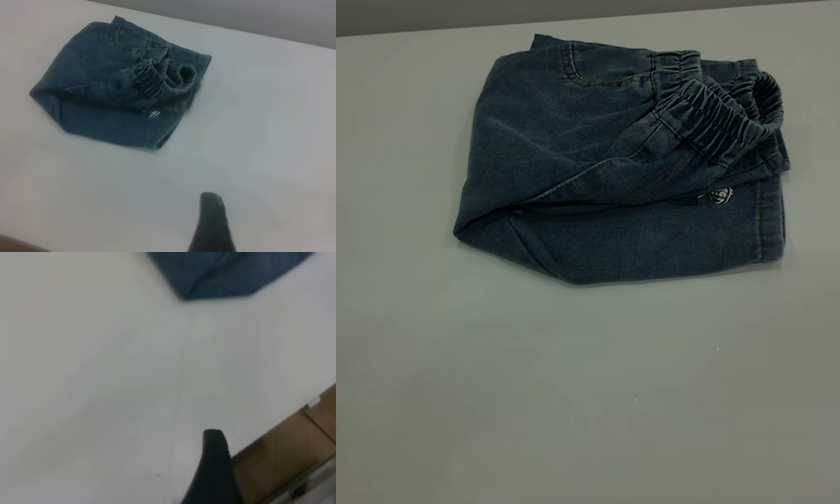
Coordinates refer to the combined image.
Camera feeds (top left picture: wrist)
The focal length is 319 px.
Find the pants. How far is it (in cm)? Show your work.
Position in the image: (105, 89)
Endpoints: (55, 58), (184, 113)
Size in pixels = √((184 − 55)² + (113 − 58)²) = 140 px
Actual size ≈ 25.7 cm
Distance = focal length × actual size / size in pixels = 319 × 25.7 / 140 = 58.6 cm
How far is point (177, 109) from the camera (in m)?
0.562
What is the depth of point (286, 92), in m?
0.616
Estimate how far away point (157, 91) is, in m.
0.532
